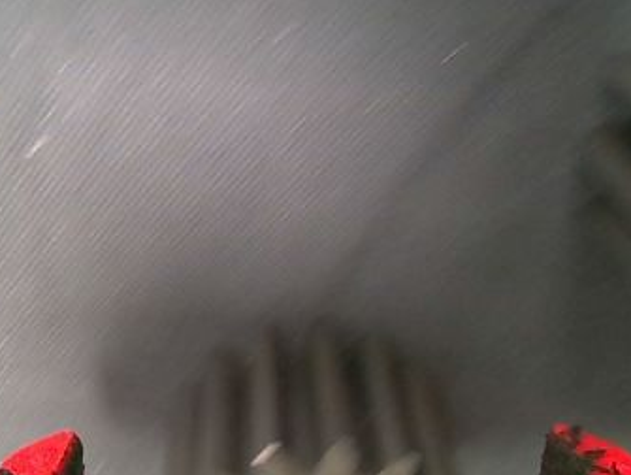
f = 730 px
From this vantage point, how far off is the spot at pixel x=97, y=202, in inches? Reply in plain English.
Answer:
The depth of the spot at pixel x=97, y=202 is 3.6 inches.
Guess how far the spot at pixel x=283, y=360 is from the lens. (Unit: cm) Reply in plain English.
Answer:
Along the camera's viewing axis, the spot at pixel x=283, y=360 is 10.1 centimeters out.
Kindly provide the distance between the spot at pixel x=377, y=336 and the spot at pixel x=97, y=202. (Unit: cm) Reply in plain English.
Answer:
The distance separating the spot at pixel x=377, y=336 and the spot at pixel x=97, y=202 is roughly 4.4 centimeters.
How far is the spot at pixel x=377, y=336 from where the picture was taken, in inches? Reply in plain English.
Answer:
Seen from the camera, the spot at pixel x=377, y=336 lies at a depth of 4.1 inches.
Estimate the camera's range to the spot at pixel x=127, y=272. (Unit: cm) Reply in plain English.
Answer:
In this image, the depth of the spot at pixel x=127, y=272 is roughly 9.7 centimeters.
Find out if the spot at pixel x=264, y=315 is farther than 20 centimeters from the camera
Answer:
no
